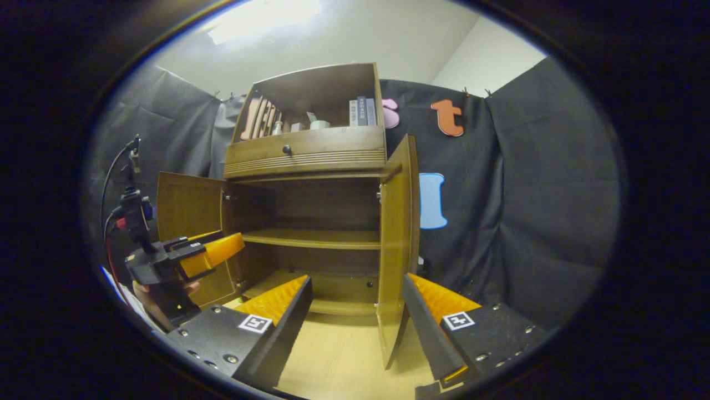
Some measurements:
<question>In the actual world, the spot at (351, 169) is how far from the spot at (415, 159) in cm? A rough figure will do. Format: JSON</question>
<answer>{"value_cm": 30}</answer>
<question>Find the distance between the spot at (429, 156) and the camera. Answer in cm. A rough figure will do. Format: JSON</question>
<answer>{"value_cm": 84}</answer>
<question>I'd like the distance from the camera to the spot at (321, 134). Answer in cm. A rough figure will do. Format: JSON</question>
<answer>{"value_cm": 50}</answer>
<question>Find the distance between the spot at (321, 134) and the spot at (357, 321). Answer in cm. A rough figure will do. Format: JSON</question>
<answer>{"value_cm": 76}</answer>
